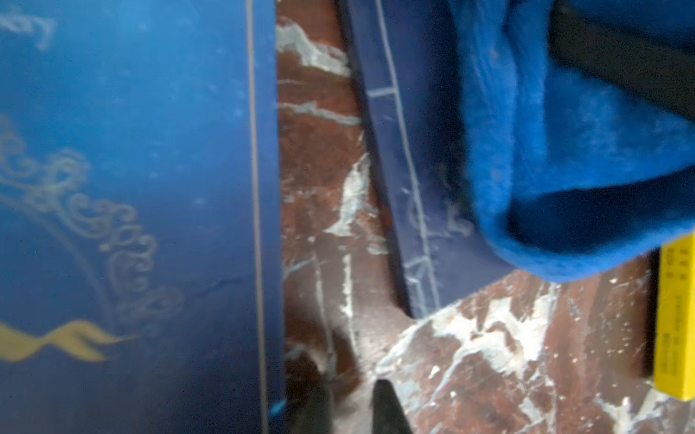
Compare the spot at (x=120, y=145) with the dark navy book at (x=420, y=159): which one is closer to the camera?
The spot at (x=120, y=145)
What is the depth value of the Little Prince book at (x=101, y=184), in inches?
~2.9 inches
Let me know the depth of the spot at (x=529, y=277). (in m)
~0.131 meters
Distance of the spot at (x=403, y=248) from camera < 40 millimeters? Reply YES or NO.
NO
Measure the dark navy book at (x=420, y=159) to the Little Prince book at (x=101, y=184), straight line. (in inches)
~3.3 inches
